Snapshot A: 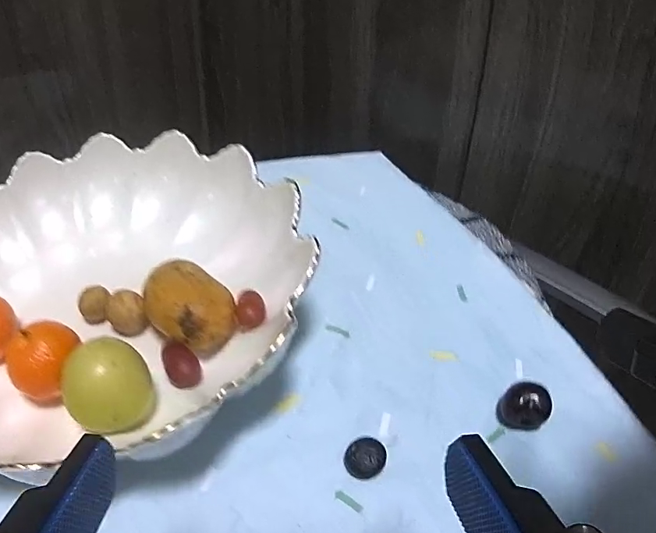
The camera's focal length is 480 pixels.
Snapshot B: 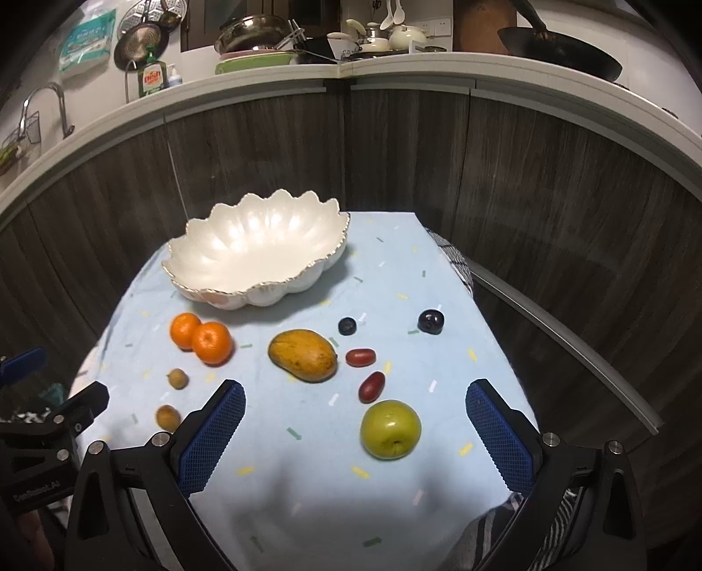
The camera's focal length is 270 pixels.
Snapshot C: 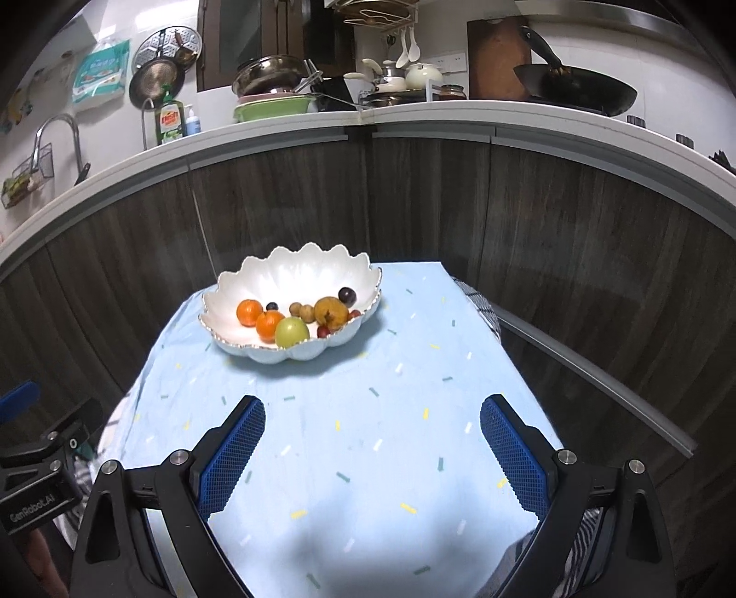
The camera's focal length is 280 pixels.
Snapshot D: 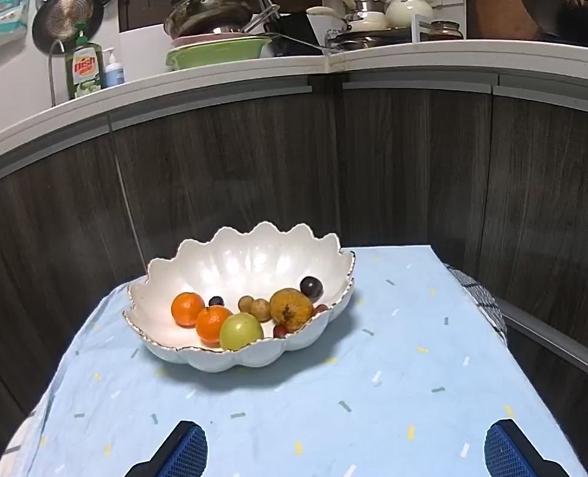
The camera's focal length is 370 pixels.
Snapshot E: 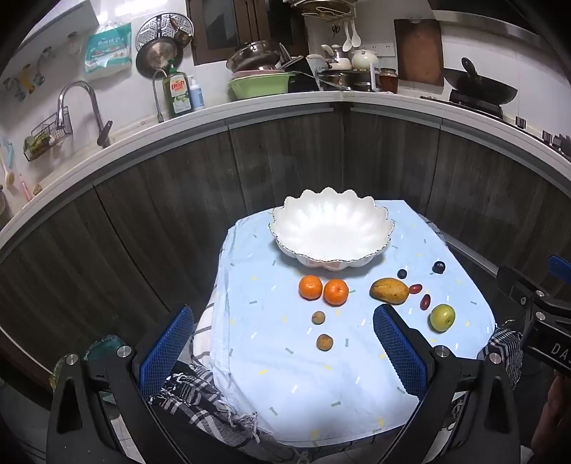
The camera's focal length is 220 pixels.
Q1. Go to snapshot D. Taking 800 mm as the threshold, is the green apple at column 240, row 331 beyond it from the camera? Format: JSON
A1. {"result": false}

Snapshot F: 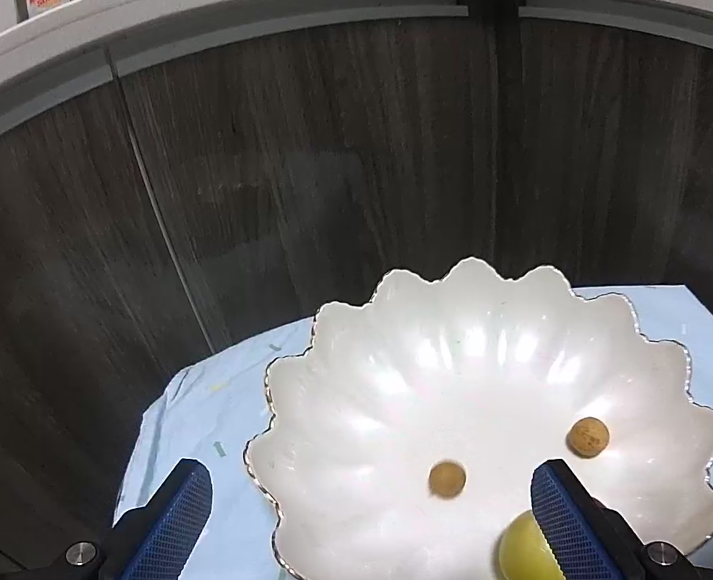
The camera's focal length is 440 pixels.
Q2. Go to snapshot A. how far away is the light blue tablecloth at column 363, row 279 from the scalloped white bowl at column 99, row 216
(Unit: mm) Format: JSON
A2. {"result_mm": 209}

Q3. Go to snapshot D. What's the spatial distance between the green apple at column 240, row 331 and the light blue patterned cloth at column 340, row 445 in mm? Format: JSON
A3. {"result_mm": 154}

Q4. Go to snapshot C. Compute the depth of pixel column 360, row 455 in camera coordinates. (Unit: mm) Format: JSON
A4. {"result_mm": 259}

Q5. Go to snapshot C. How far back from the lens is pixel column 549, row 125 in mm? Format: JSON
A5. {"result_mm": 272}

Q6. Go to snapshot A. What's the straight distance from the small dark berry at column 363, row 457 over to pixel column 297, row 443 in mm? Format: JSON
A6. {"result_mm": 37}

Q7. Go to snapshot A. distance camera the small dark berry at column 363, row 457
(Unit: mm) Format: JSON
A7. {"result_mm": 222}

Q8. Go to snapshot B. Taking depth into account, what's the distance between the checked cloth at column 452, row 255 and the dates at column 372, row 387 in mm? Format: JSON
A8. {"result_mm": 281}

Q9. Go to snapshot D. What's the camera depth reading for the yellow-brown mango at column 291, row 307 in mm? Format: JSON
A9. {"result_mm": 392}

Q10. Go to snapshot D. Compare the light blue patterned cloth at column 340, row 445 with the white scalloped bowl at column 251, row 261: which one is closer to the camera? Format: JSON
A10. {"result": "light blue patterned cloth"}

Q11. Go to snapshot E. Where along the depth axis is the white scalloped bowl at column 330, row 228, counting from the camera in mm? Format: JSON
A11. {"result_mm": 558}

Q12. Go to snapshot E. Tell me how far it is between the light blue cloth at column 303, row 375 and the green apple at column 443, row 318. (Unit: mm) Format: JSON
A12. {"result_mm": 249}

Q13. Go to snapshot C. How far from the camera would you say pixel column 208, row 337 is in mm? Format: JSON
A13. {"result_mm": 413}

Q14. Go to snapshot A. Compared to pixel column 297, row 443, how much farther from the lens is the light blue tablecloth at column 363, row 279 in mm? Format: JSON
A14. {"result_mm": 98}

